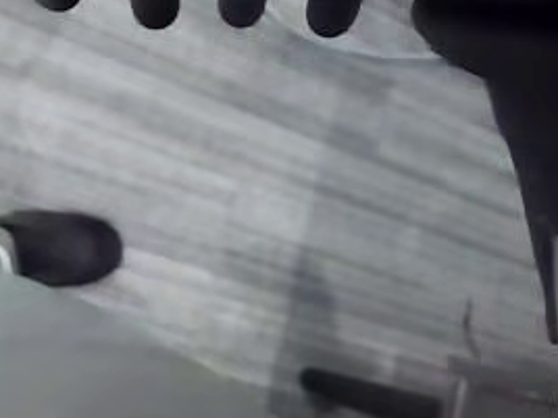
how much farther the surface at (361, 333) is than the surface at (115, 30) (centimetres) ... 11.8
depth to the surface at (198, 9) (centimetres) ... 67.4
the surface at (373, 248) distance from viewpoint (centimetres) ... 76.1
the surface at (53, 277) camera depth (centimetres) ... 55.1
real distance the surface at (384, 196) to the surface at (373, 248) (centimetres) ... 6.5
the surface at (196, 323) depth from viewpoint (centimetres) ... 64.4
straight-line distance the surface at (196, 323) to the surface at (53, 277) (centimetres) ... 16.1
measured distance the surface at (198, 9) to the surface at (115, 30) (centimetres) ... 10.1
